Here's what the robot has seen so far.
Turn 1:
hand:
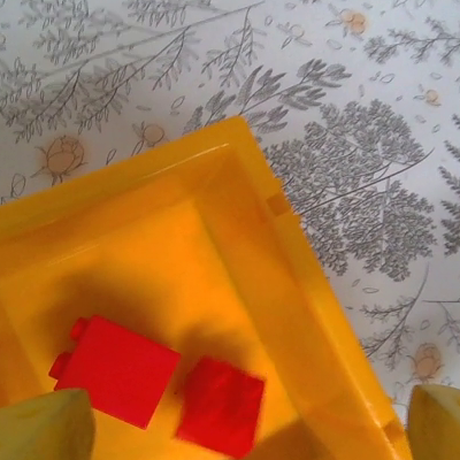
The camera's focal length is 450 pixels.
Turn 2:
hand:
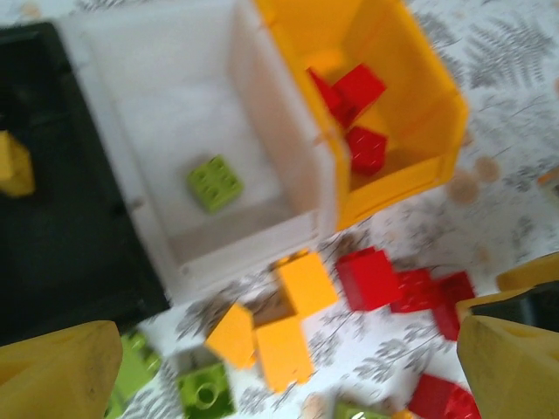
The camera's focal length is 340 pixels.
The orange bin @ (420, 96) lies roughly 24.5 centimetres from the fingertips.
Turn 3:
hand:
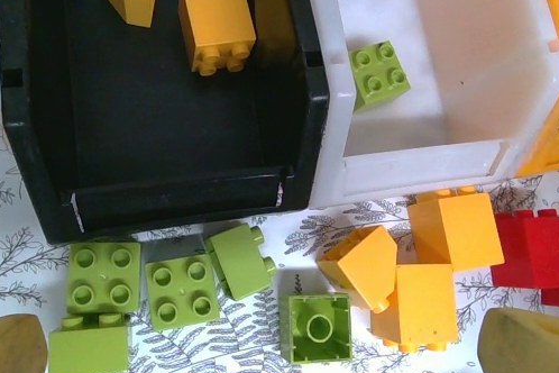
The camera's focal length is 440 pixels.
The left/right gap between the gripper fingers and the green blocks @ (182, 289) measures 3.5 centimetres left.
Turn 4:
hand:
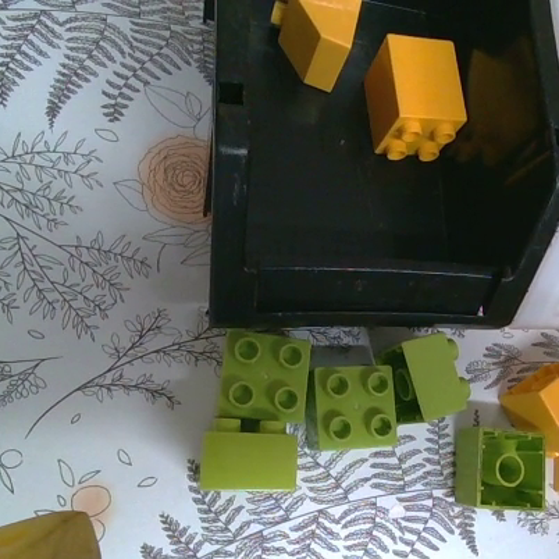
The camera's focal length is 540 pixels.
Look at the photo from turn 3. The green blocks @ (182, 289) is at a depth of 20.5 centimetres.
